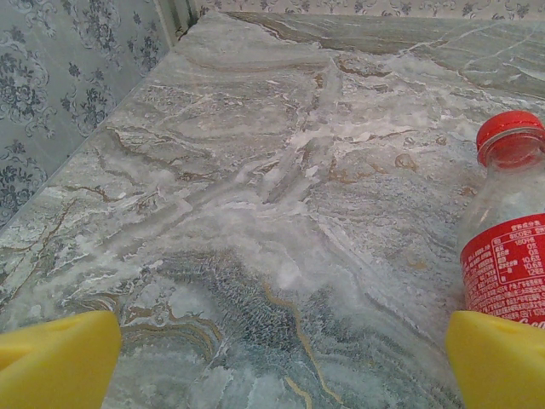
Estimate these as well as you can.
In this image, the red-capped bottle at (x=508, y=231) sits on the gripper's right.
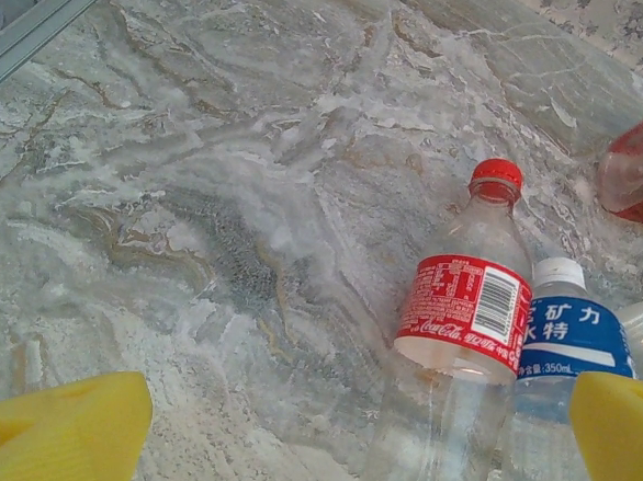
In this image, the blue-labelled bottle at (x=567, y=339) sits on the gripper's right.
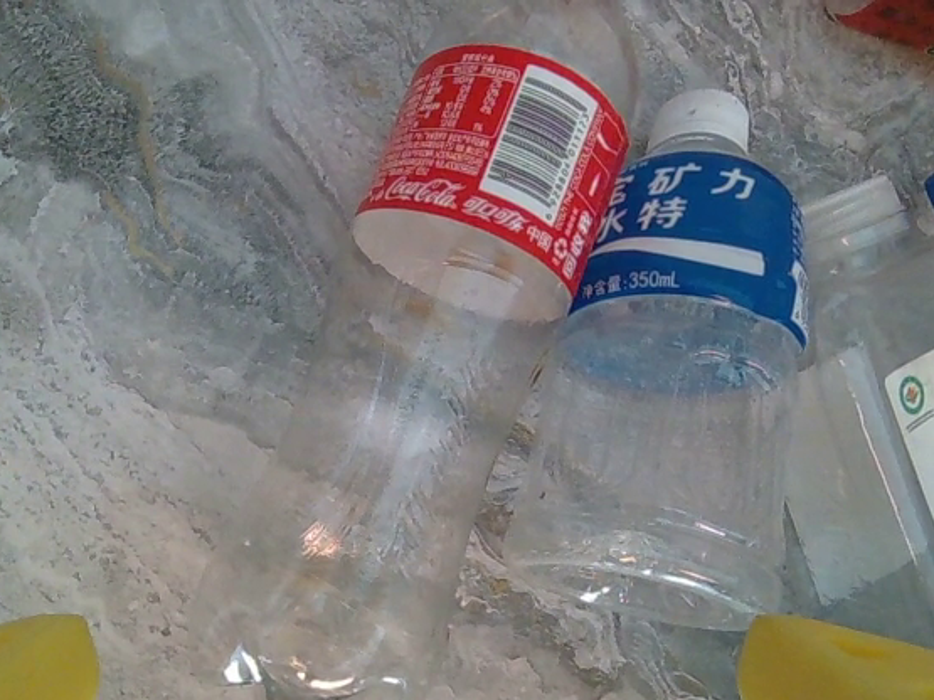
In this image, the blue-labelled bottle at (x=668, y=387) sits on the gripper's right.
